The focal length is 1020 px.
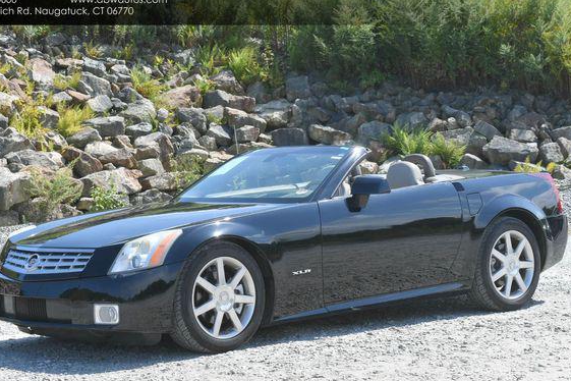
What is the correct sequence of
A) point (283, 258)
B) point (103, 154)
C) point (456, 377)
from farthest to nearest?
1. point (103, 154)
2. point (283, 258)
3. point (456, 377)

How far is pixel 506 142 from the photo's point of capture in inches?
722

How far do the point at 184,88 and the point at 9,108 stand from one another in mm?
3524

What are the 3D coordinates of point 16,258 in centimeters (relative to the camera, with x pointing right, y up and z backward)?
(-175, -44, -662)

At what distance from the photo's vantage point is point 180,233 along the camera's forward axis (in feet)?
20.7

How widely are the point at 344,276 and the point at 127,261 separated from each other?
1.63 meters

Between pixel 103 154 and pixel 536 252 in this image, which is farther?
pixel 103 154

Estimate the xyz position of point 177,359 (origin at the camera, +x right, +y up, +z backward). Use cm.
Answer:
(-66, -103, -623)

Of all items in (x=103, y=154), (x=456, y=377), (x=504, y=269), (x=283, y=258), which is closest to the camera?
(x=456, y=377)

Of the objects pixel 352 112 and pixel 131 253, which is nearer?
pixel 131 253

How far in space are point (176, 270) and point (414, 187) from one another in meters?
2.21

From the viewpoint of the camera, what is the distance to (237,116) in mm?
18014

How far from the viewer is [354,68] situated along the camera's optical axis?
790 inches

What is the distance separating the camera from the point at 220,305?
6.36 metres

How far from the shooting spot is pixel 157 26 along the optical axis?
20.4 metres

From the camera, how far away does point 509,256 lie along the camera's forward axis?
7993 mm

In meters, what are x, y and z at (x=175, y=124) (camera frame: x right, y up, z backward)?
(-1.87, 1.12, -17.38)

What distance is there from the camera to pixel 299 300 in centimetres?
681

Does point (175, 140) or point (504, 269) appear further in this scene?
point (175, 140)

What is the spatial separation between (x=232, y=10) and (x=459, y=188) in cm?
1380

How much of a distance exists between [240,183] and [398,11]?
498 inches

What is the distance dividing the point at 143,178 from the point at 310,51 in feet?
18.7

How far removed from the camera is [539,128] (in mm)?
19095
